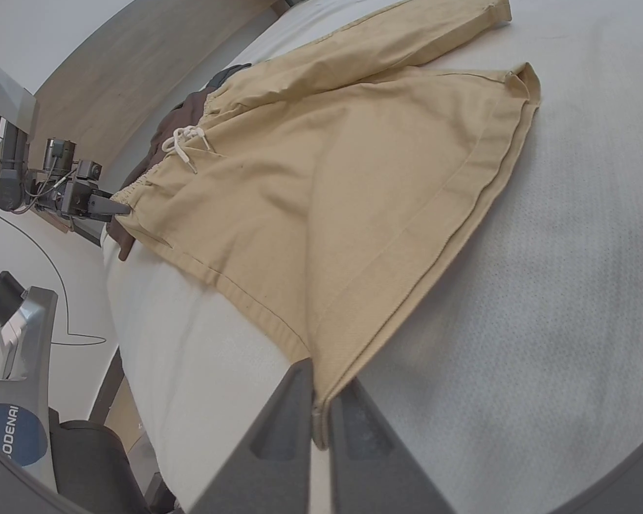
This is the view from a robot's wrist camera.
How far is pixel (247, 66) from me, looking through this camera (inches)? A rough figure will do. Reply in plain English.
Pixel (247, 66) sits 19 in from the camera.
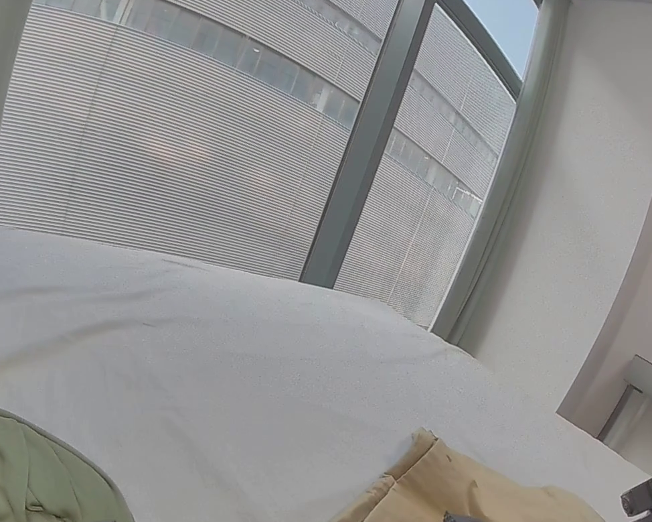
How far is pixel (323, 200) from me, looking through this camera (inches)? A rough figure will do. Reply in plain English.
Pixel (323, 200) sits 62 in from the camera.
